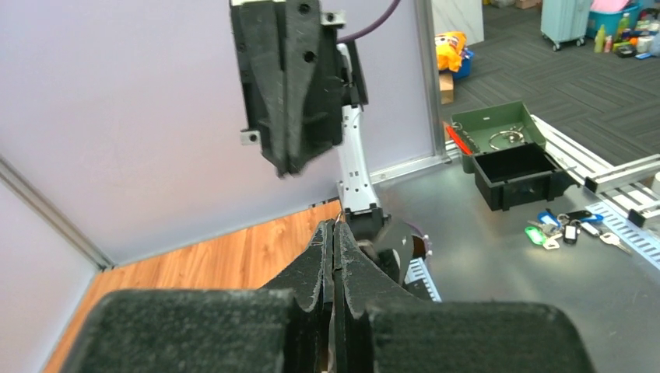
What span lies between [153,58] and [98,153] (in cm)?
28.3

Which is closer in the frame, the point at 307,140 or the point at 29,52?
the point at 307,140

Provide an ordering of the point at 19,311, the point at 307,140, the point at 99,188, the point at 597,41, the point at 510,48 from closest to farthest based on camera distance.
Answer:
the point at 307,140
the point at 19,311
the point at 99,188
the point at 597,41
the point at 510,48

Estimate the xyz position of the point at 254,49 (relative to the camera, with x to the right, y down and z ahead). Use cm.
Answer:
(-5.2, -8.8, 21.1)

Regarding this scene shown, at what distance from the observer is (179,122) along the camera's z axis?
2.575 ft

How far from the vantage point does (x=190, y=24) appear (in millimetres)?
675

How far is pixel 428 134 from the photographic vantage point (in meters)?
0.896

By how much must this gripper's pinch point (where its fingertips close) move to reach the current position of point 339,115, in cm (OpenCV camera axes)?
(0.4, -7.2, 9.6)

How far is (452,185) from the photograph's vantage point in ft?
2.676

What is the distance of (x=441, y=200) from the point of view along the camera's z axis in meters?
0.785

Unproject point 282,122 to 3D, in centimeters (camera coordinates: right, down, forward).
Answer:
(-3.0, -3.8, 18.8)

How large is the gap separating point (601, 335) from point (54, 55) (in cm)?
108.3

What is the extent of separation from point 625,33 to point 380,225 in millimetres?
3552

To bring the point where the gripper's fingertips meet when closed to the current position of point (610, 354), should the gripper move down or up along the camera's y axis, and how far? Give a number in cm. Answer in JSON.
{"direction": "down", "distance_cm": 21.2}

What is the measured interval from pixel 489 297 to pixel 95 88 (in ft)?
2.919

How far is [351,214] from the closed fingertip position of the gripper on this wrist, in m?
0.448

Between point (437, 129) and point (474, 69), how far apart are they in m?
2.790

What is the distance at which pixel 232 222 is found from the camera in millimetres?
975

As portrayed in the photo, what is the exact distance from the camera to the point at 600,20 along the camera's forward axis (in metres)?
2.957

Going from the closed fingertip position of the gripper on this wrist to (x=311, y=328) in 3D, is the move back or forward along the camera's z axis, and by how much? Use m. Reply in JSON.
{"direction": "back", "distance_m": 0.103}

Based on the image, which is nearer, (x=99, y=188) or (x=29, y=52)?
(x=29, y=52)

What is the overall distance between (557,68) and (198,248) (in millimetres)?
3219

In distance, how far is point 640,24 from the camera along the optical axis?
2.762 metres

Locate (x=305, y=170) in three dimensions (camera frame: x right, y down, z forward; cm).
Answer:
(-8.3, -5.3, 91.8)

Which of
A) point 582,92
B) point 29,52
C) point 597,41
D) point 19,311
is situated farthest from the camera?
point 597,41

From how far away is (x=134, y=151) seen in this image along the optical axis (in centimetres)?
81.0

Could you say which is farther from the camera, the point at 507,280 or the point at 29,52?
the point at 29,52
